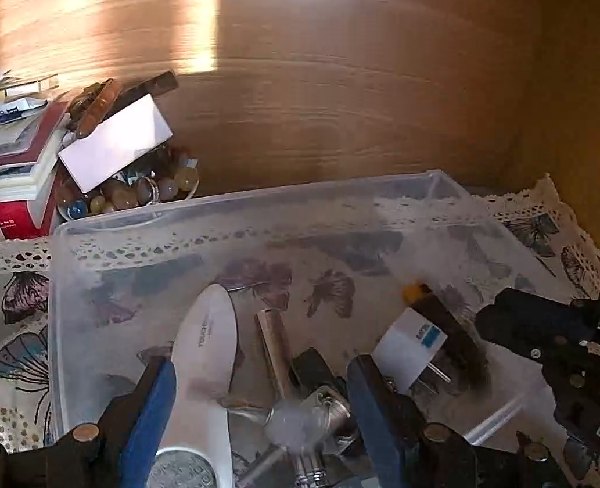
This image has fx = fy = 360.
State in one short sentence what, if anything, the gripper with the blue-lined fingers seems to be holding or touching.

The gripper does not clearly seem to be holding anything, though its open fingers are around some metal items.

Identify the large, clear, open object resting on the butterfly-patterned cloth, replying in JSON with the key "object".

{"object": "plastic bin"}

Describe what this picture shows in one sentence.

Dark gripper fingers reach over a clear plastic bin holding a long white object, shiny metal pieces and a white plug-like item, with books and a bowl of beads behind it.

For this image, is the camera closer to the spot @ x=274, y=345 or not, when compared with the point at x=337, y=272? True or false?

true

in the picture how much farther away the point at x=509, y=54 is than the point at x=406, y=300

about 8.7 cm

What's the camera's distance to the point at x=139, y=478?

about 6.4 cm

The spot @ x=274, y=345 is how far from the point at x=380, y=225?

about 16.2 cm

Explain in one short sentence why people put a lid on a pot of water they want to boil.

A lid traps heat and steam, so the water boils faster.

